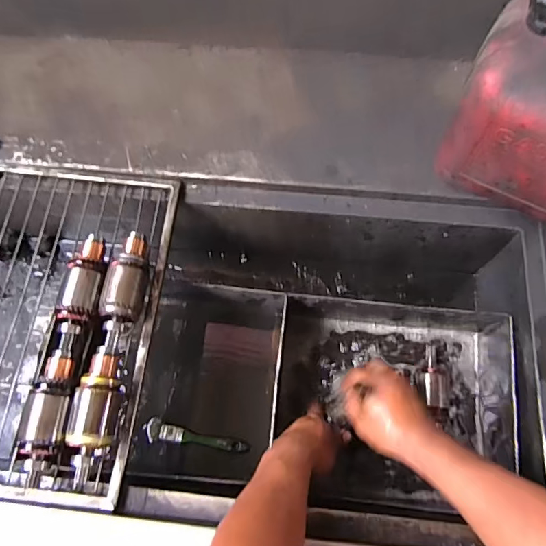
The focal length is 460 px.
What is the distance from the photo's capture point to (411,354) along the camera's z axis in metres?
0.748

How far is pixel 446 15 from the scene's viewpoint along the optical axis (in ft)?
2.077

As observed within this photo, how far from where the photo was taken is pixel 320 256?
82.6 cm

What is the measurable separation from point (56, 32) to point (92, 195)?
28.3 centimetres

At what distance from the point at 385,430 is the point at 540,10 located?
47.6cm

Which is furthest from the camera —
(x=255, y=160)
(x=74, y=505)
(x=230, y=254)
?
(x=230, y=254)

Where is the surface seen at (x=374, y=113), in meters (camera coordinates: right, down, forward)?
(0.155, -0.243, 0.693)

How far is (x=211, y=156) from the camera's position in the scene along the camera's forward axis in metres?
0.665

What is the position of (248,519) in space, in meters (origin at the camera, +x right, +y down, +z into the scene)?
(-0.022, 0.224, 0.414)

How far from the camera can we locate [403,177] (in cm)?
65.0

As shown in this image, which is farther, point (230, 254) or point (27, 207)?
point (230, 254)

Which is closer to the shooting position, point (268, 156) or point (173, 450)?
point (268, 156)

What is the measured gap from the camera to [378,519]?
0.521m

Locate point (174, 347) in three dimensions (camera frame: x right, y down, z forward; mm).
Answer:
(-209, 158, 968)

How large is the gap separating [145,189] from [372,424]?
454mm

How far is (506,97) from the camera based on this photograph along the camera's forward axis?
46.0 centimetres

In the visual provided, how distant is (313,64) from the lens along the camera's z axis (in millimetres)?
706

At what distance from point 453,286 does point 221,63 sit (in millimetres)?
547

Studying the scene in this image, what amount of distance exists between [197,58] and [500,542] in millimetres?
744

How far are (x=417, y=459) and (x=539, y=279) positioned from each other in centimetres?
30.5

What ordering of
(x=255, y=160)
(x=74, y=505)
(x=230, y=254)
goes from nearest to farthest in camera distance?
(x=74, y=505) < (x=255, y=160) < (x=230, y=254)

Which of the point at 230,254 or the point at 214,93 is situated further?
the point at 230,254

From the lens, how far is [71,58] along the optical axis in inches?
28.80
